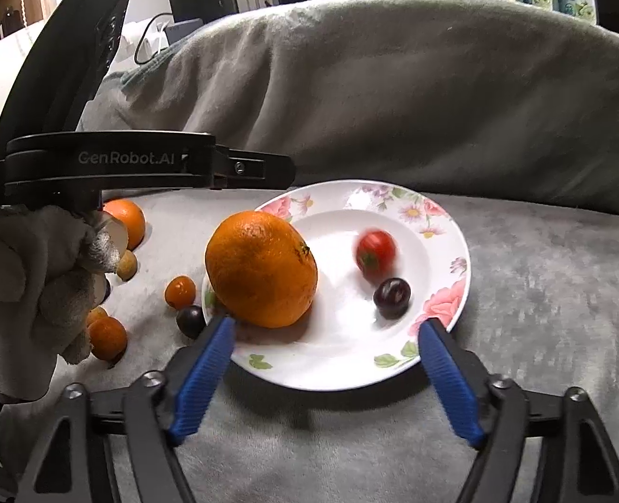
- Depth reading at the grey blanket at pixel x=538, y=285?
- I'd say 6.6 inches.
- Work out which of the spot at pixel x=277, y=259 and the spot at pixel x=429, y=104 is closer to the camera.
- Going with the spot at pixel x=277, y=259.
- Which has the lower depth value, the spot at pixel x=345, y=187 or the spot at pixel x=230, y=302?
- That's the spot at pixel x=230, y=302.
